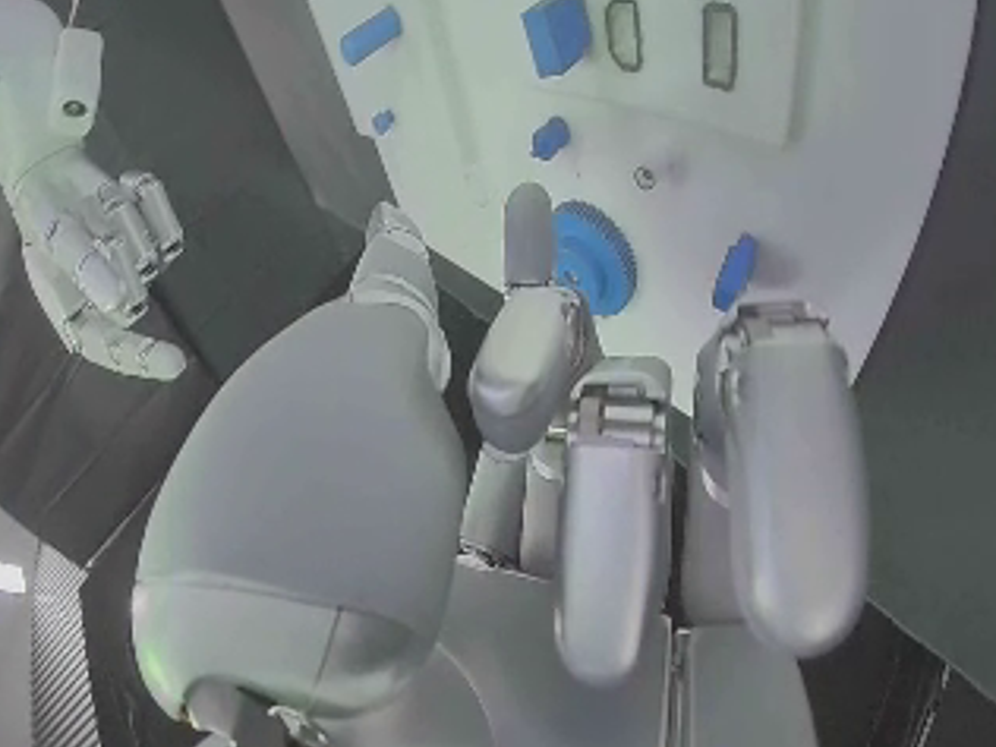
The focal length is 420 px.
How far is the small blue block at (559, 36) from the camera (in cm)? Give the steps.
Real span ~ 2.1 cm
Edges: (548, 1), (570, 66)
Apparent span = sqrt((570 - 548)**2 + (66 - 1)**2) = 69 px
Depth = focal length * real span / apparent span = 420 * 2.1 / 69 = 12.8 cm
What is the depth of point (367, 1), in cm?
24.9
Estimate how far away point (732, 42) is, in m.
0.107
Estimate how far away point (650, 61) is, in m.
0.137
